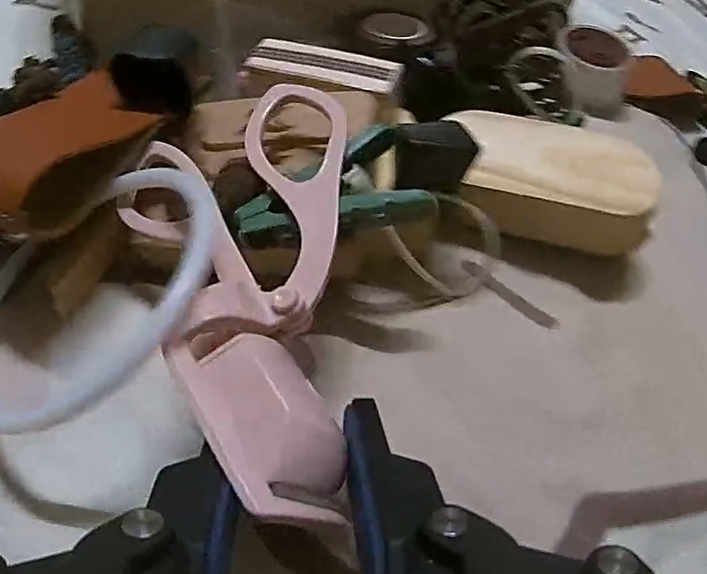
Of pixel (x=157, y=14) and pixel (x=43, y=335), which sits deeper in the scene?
pixel (x=157, y=14)
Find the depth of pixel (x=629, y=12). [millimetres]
400
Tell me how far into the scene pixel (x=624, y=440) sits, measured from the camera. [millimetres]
149
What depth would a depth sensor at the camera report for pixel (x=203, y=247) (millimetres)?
118
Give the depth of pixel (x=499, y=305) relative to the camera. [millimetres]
177
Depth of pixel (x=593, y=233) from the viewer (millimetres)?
178
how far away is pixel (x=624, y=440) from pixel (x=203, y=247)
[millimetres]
132
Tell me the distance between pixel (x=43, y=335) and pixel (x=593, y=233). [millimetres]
179
